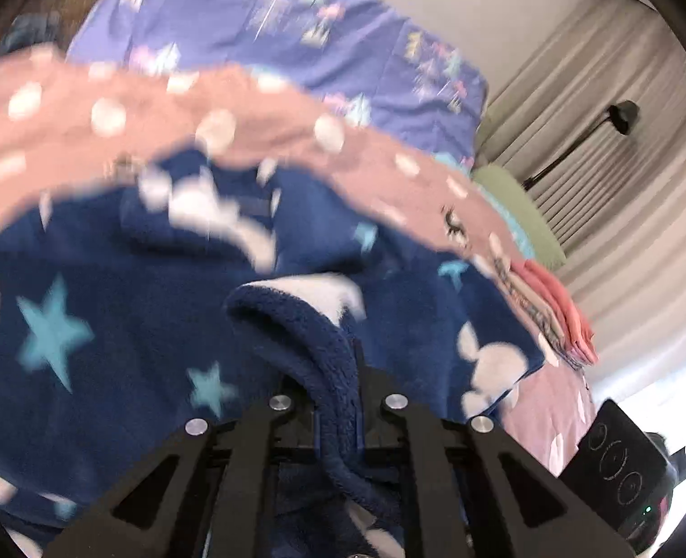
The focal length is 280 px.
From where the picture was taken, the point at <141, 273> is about 12.8 centimetres away.
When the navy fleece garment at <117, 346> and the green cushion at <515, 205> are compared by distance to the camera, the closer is the navy fleece garment.
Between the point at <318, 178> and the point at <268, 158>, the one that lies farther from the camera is the point at <268, 158>.
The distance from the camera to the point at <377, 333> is 18.4 centimetres.
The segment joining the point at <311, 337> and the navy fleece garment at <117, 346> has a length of 10.2 centimetres.
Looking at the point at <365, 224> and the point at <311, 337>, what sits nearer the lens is the point at <311, 337>.
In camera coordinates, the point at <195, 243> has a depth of 14.9 centimetres.
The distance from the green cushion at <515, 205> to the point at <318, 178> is 98.9 centimetres.
